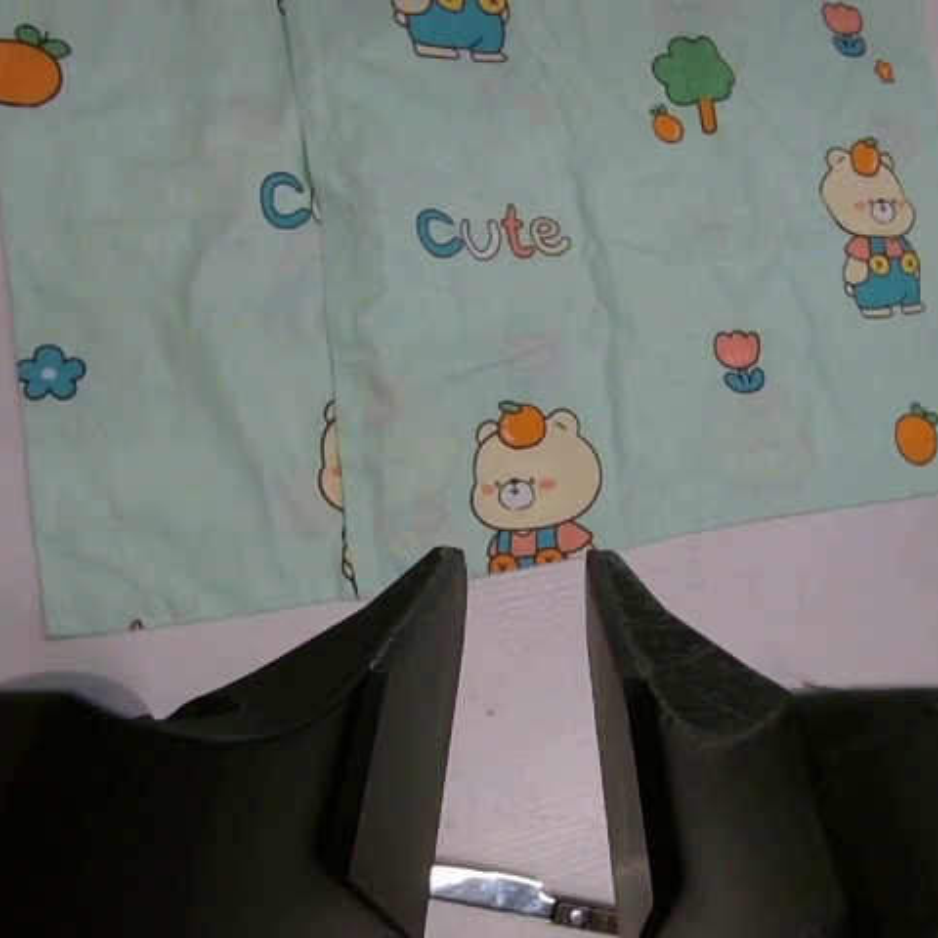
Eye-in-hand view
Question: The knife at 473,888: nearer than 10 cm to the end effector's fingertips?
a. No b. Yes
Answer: a

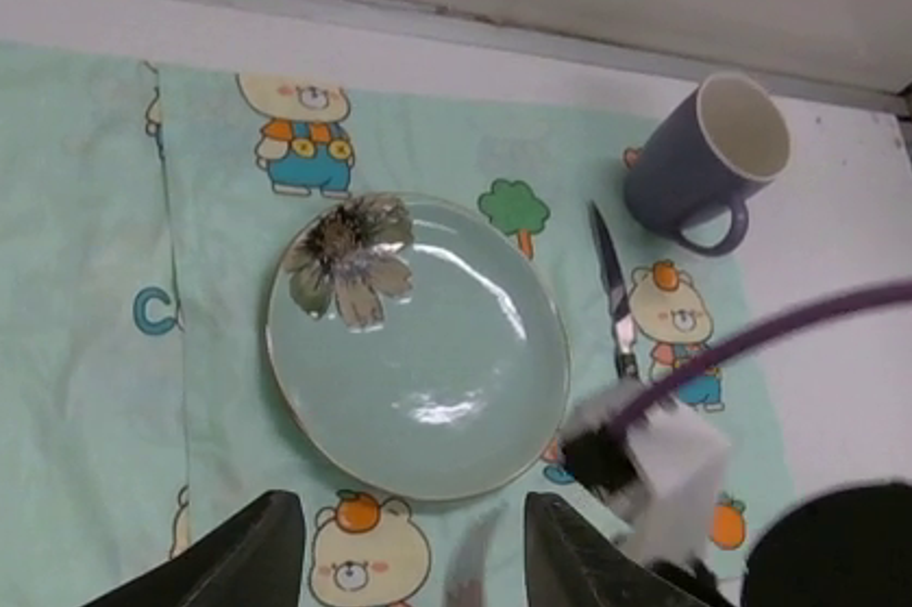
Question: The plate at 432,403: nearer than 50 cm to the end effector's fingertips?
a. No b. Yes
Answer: b

